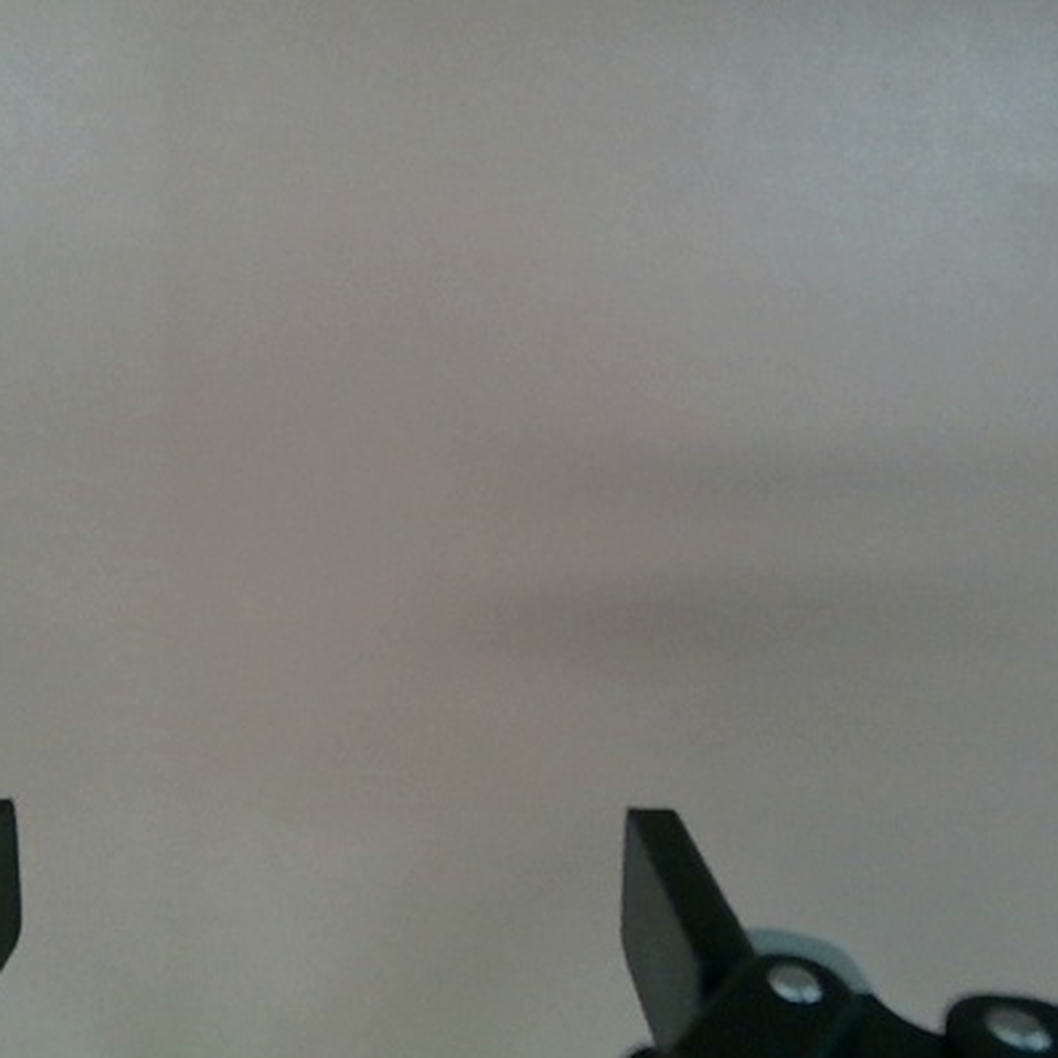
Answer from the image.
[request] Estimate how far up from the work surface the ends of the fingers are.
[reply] I'd estimate 41.3 cm.
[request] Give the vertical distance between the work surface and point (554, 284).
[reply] It's 0.0 cm up.
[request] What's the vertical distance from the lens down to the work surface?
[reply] It's 56.3 cm up.
